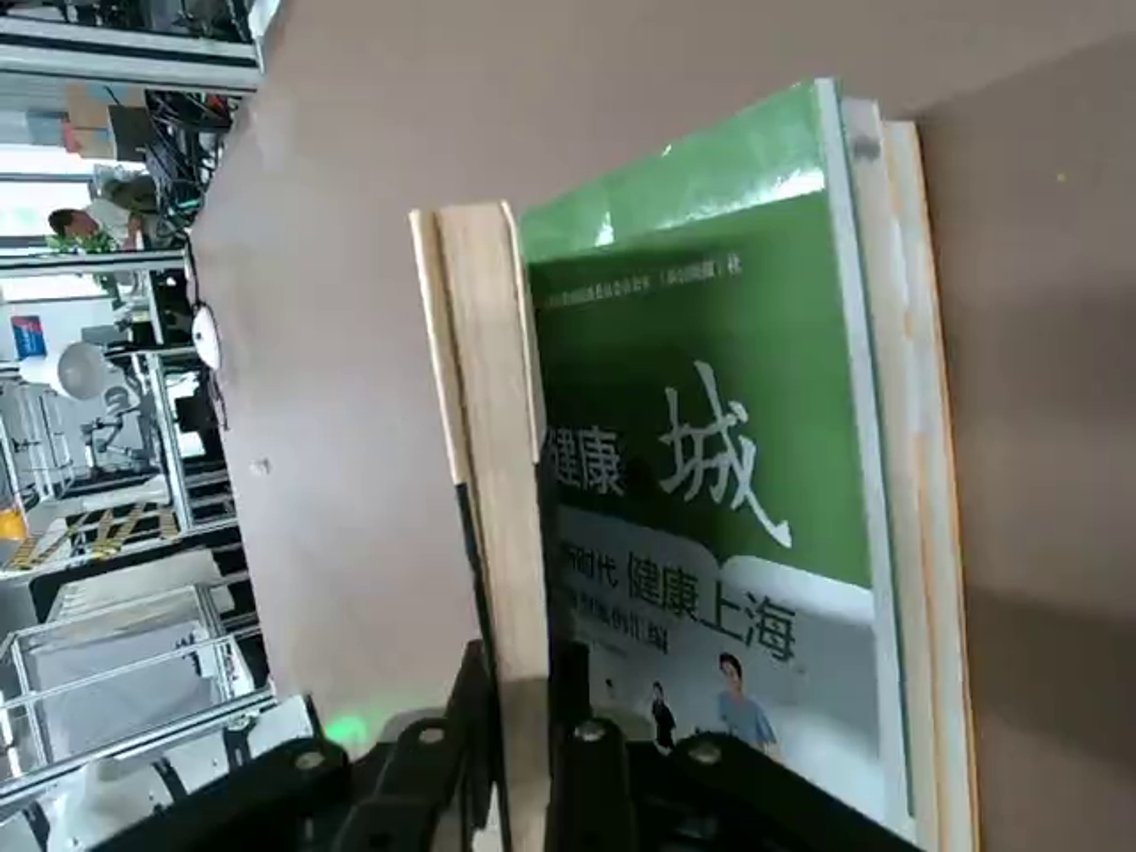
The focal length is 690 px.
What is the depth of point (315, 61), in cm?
58.0
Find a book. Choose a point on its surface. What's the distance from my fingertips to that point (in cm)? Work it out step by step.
Where the fingertips would meet: at (532, 669), depth: about 15.6 cm
Book: at (471, 274), depth: about 11.3 cm
Ahead = object depth - fingertip depth = 11.3 - 15.6 = -4.3 cm
Right of the fingertips: about -0.8 cm
Down from the fingertips: about -8.0 cm
Distance = sqrt(ahead^2 + right^2 + down^2) = sqrt((-4.3)^2 + (-0.8)^2 + (-8.0)^2) = 9.1 cm
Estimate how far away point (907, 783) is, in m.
0.167
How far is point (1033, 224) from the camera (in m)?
0.154
